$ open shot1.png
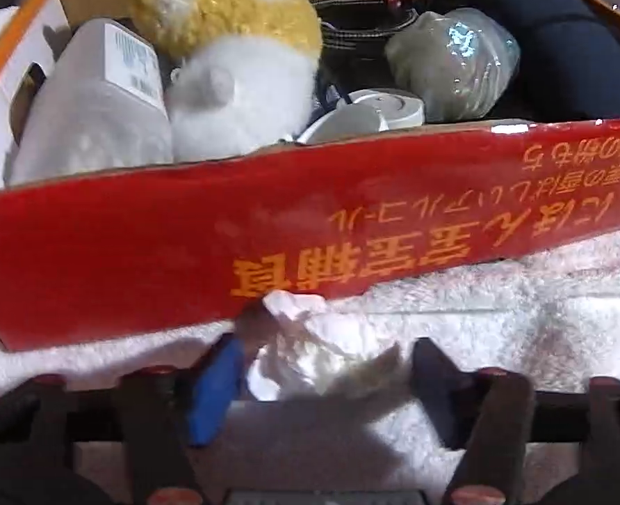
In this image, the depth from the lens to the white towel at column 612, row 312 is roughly 17.1 centimeters.
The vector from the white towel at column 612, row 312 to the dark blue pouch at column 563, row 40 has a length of 13.5 centimeters.
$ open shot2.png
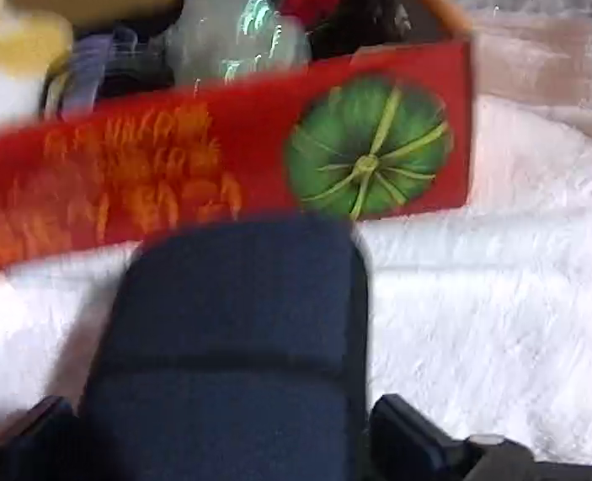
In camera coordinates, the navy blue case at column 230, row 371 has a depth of 11.9 centimeters.
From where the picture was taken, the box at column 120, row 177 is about 20.7 centimeters away.
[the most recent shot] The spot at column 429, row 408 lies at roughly 16.0 centimeters from the camera.
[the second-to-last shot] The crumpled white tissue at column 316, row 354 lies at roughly 14.5 centimeters from the camera.
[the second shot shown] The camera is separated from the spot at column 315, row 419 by 11.0 centimeters.
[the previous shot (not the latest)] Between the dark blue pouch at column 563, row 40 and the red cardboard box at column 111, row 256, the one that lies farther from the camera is the dark blue pouch.
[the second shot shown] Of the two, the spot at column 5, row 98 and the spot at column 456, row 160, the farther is the spot at column 5, row 98.
